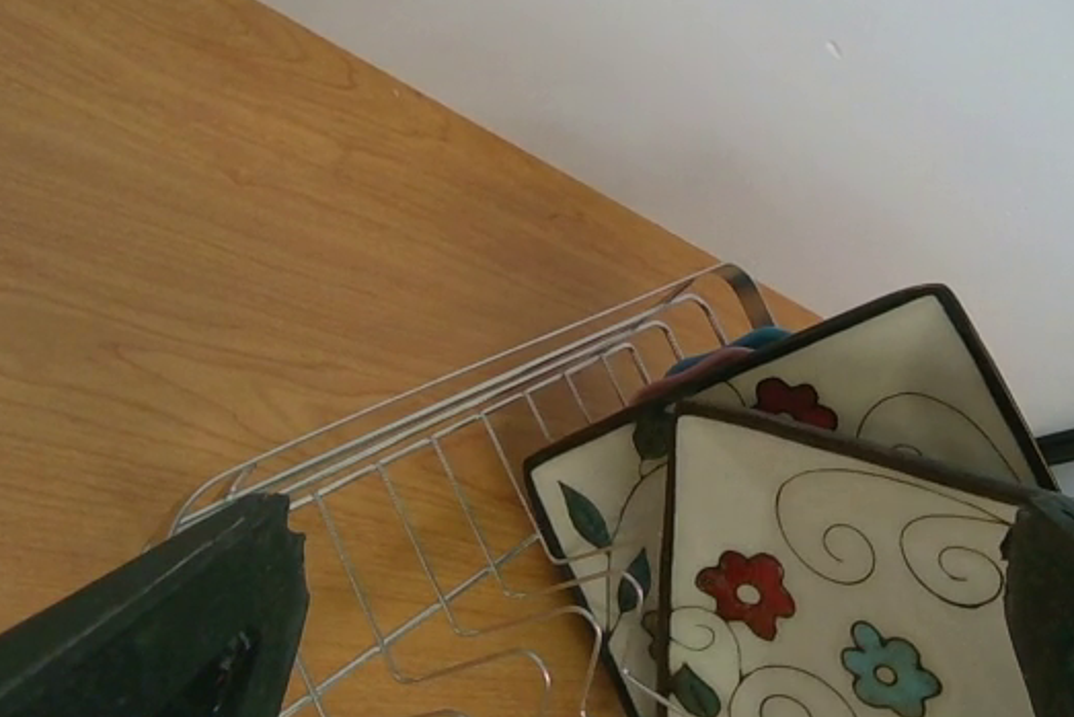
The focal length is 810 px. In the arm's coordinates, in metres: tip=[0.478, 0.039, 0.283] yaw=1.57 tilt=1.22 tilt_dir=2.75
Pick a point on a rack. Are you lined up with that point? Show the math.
Rack: pixel (405, 457)
Where the gripper would land if lowered vertically: (52, 713)
Offset right in the picture ≈ 0.102 m
Offset up in the picture ≈ 0.111 m
Picture right, in the arm's axes = (cos(yaw), sin(yaw)) = (cos(1.57), sin(1.57)) = (0.001, 1.000)
Picture up, in the arm's axes = (-sin(yaw), cos(yaw)) = (-1.000, 0.001)
Move = offset right × picture right + offset up × picture up = 0.102 × (0.001, 1.000) + 0.111 × (-1.000, 0.001) = (-0.111, 0.102) m
Goal = tip + move = (0.478, 0.039) + (-0.111, 0.102) = (0.367, 0.141) m
Distance to move = √((-0.111)² + 0.102²) = 0.151 m
Lined up (within 0.02 m)? 0.151 ≥ 0.02, so no
